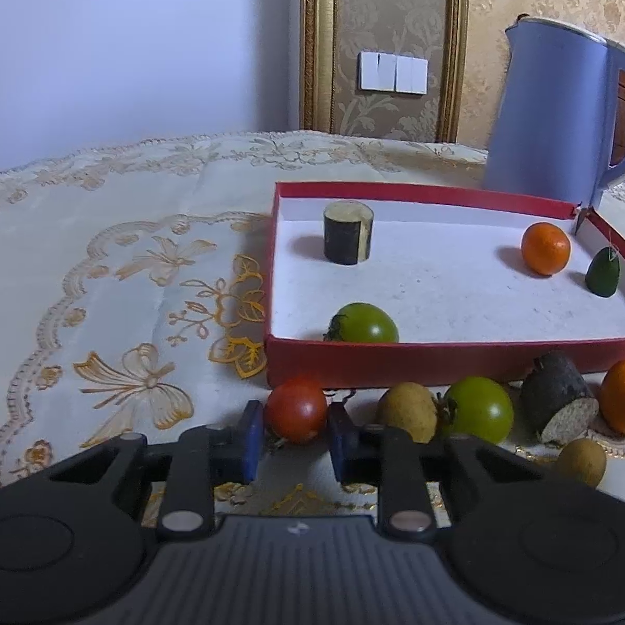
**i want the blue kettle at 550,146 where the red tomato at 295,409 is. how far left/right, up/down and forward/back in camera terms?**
left: 27 centimeters, down: 21 centimeters, back: 18 centimeters

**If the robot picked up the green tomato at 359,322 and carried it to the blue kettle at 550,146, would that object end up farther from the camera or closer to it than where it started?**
farther

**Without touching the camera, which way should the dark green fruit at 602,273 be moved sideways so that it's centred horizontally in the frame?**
left

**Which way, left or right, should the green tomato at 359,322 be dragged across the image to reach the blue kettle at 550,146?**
right

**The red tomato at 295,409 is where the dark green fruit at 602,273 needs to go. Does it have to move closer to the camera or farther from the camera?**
closer

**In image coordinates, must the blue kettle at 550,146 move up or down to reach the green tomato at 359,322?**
down

